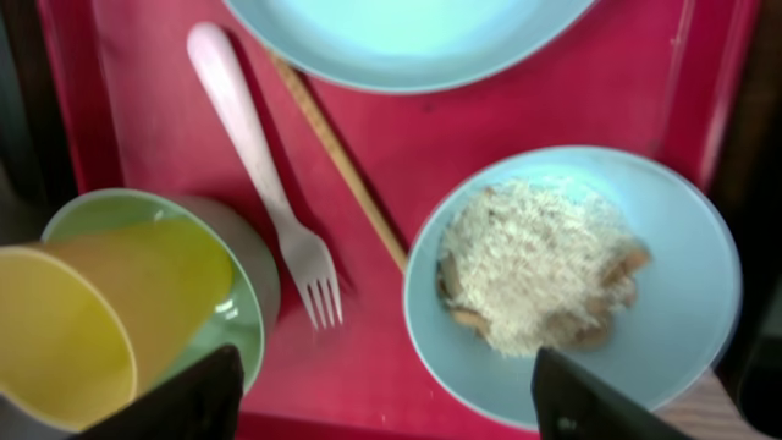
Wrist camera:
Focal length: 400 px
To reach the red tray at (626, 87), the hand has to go right.
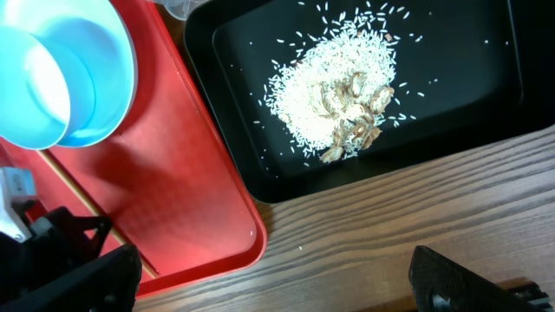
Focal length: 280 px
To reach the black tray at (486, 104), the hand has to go right.
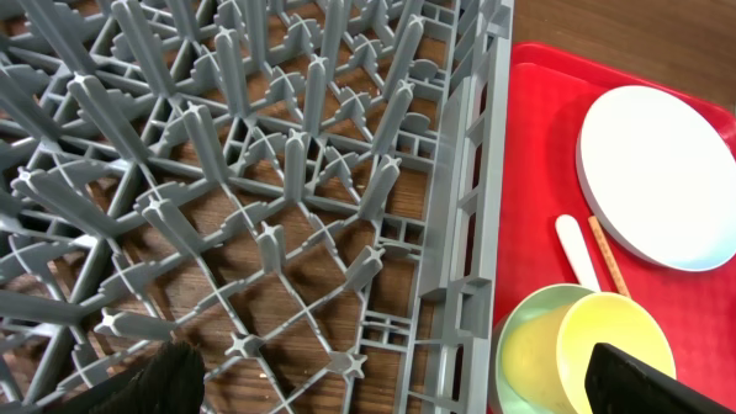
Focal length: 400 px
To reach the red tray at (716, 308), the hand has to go right.
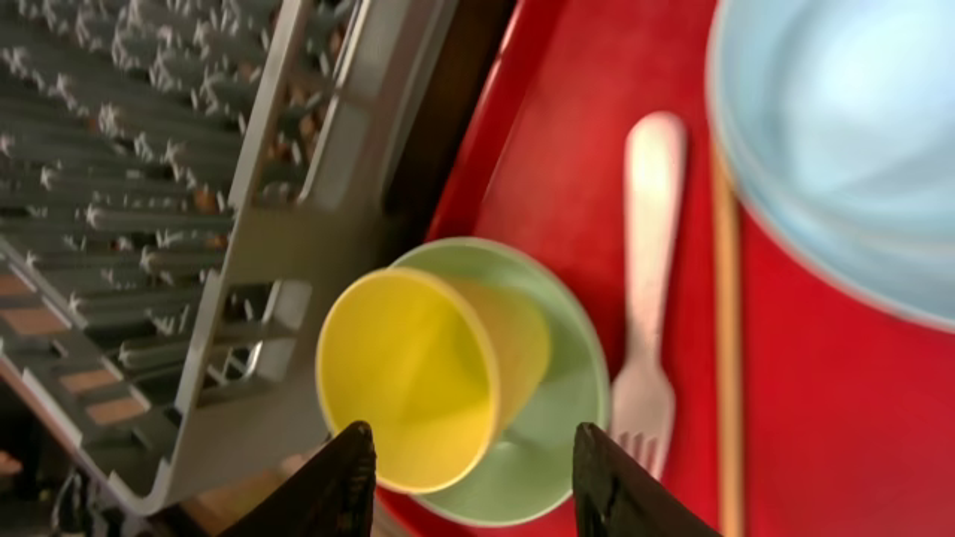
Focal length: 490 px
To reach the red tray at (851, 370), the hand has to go right.
